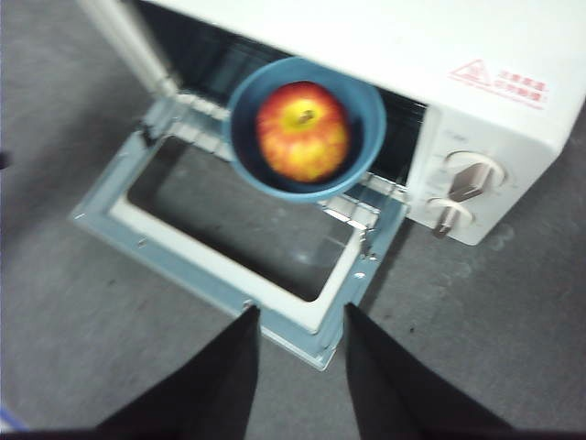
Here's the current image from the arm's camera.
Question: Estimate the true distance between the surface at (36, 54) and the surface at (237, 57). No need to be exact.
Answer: 32 cm

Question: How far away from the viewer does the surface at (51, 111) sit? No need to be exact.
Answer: 51 cm

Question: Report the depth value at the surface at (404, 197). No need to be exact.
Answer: 35 cm

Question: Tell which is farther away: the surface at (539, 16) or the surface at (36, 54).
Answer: the surface at (36, 54)

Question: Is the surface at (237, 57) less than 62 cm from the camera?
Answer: yes

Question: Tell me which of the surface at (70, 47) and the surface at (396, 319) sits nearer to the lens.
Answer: the surface at (396, 319)

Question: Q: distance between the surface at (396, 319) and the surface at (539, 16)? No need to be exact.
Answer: 26 cm

